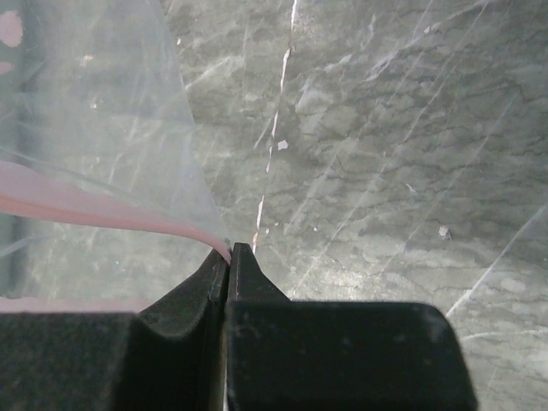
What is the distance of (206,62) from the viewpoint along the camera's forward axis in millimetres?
280

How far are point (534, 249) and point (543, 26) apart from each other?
0.11 meters

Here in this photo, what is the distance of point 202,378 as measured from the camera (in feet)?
0.19

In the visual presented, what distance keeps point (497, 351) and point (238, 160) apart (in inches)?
7.60

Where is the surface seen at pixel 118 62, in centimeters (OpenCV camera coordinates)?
(-14.0, -12.9, 32.4)

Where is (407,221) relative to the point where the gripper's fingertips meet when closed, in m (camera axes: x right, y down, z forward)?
(0.092, -0.009, 0.069)

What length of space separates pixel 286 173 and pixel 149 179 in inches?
5.30

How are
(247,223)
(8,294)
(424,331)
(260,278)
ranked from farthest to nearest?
(8,294)
(247,223)
(260,278)
(424,331)

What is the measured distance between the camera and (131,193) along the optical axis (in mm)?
332

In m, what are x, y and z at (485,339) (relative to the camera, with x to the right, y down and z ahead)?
(0.111, 0.071, 0.203)

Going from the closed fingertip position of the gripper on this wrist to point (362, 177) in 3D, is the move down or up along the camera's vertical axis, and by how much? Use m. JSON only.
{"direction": "up", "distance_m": 0.035}

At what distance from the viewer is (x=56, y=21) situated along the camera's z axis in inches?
14.15

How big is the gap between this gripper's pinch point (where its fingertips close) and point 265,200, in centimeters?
11.7

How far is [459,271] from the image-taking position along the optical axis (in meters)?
0.21

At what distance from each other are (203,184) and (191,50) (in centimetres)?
10.6

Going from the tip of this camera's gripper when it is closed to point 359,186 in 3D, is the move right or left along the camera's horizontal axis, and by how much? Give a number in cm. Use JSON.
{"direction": "right", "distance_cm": 6.7}

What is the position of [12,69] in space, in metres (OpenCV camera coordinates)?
(-0.286, -0.148, 0.382)

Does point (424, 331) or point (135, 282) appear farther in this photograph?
point (135, 282)

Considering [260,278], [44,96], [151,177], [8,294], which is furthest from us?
[8,294]

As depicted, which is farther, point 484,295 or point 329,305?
point 484,295

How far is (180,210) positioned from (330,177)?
0.435 feet

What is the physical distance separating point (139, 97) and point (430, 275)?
0.27 meters

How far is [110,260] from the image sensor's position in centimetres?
35.6

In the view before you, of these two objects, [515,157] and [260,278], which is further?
[515,157]

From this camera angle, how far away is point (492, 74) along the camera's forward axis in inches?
7.58

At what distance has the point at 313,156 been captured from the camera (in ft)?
0.80

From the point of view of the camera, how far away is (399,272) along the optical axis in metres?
0.22
